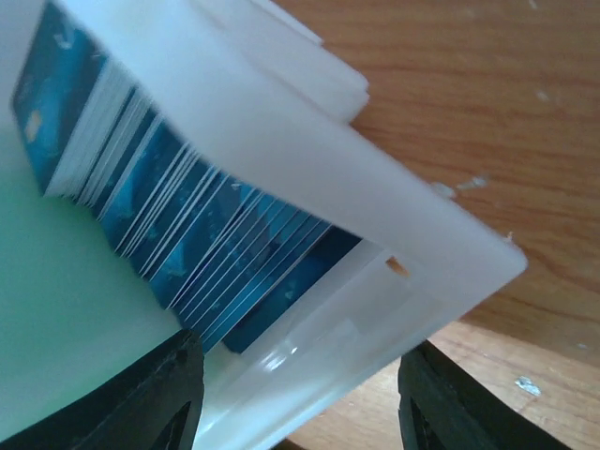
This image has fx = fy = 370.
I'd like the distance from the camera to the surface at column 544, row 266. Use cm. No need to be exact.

10 cm

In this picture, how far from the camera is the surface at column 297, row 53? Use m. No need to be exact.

0.10 m

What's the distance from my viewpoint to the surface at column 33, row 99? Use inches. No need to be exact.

5 in

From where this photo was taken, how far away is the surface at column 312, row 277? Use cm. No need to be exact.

11 cm

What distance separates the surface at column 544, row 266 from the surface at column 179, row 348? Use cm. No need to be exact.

9 cm

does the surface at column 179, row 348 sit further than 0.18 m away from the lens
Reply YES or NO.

NO

